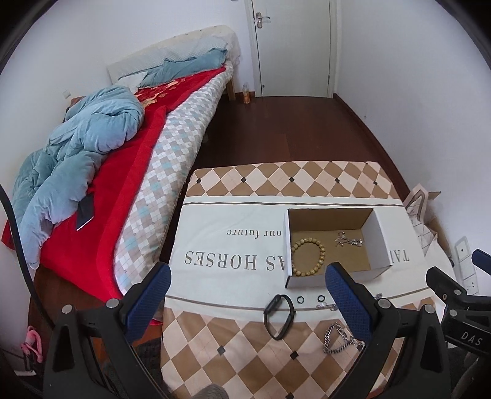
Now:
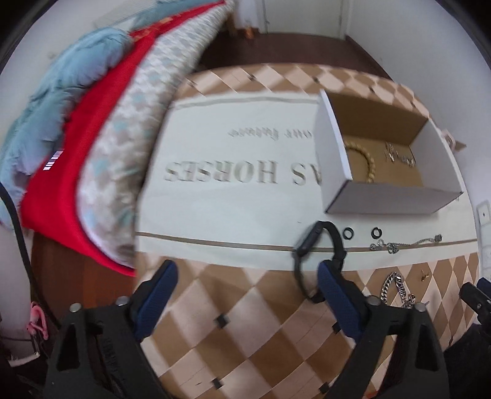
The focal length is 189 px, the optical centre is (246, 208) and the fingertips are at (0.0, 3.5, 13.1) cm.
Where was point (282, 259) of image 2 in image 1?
[258, 315]
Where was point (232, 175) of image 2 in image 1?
[228, 263]
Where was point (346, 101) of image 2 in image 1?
[302, 212]
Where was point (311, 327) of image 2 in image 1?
[276, 355]
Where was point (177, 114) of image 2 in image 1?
[189, 210]
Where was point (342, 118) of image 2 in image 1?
[299, 224]
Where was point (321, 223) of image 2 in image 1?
[279, 296]
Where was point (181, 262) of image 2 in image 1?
[196, 316]
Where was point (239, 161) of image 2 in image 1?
[232, 254]
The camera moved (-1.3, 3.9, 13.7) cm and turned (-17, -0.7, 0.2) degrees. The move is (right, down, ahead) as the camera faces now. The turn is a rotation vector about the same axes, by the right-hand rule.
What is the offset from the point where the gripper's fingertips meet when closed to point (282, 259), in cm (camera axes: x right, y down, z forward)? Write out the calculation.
In image 1: (258, 315)
Lens distortion: noticeable, but triangulation still works here
With the camera's turn undone = (258, 315) rotated by (17, 0.7, -0.2) degrees = (259, 250)
Disparity in x = 259 - 282 = -23 px
Pixels from centre = 259 - 246 = 13 px
Depth = (focal length * move right - pixels from centre * move ahead) / disparity = (189 * (-1.3) - 13 * 13.7) / (-23) = (-245.7 - 178.1) / (-23) = -423.8 / (-23) = 18.4 cm
Right of the camera ≈ 3.6 cm
Down from the camera ≈ 5.2 cm
From the fingertips = (right, down, depth) - fingertips = (3.6, 5.2, 18.4) - (0.0, 3.5, 13.1) = (3.6, 1.7, 5.3) cm
If I closed now, would that point be between the fingertips? no
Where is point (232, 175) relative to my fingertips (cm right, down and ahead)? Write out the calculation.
In image 1: (228, 263)
Lens distortion: too large to triangulate
Estimated depth ≈ 22.0 cm
Right of the camera = (x - centre x) * depth / focal length = (232 - 246) * 22.0 / 189 = -1.6 cm
Down from the camera = (y - centre y) * depth / focal length = (175 - 208) * 22.0 / 189 = -3.8 cm
From the fingertips = (right, down, depth) - fingertips = (-1.6, -3.8, 22.0) - (0.0, 3.5, 13.1) = (-1.6, -7.3, 8.9) cm
If I closed now, would that point be between the fingertips? no
